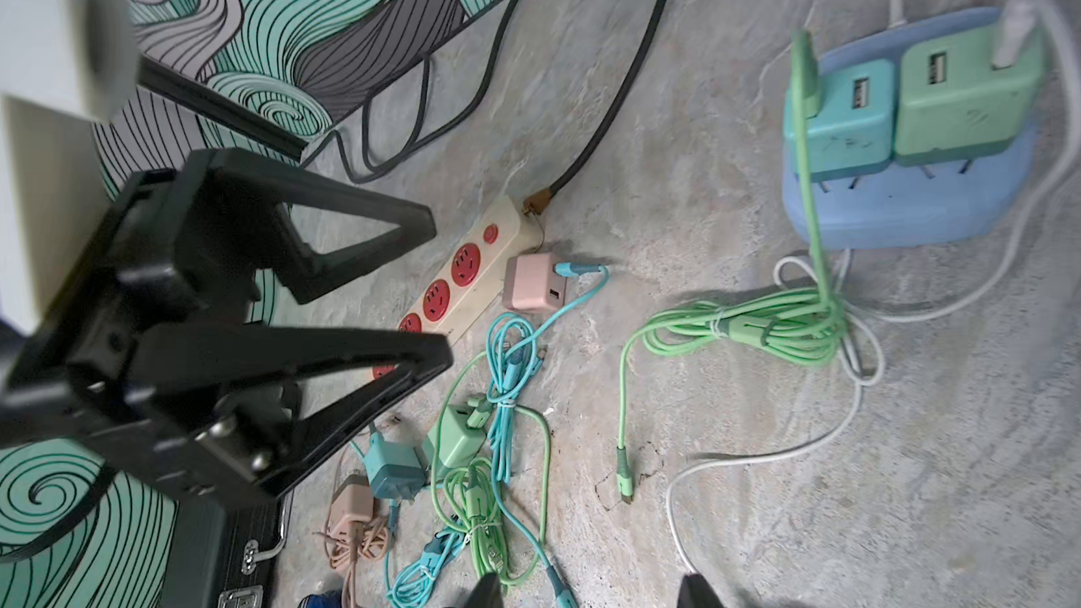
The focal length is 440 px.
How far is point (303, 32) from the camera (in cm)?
58.0
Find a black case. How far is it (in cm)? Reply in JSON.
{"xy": [215, 599], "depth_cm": 49.5}
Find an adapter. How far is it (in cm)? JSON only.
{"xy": [964, 101], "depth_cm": 16.4}
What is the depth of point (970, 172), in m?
0.196
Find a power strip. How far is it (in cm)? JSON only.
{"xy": [505, 233], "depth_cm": 36.7}
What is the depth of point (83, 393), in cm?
11.6
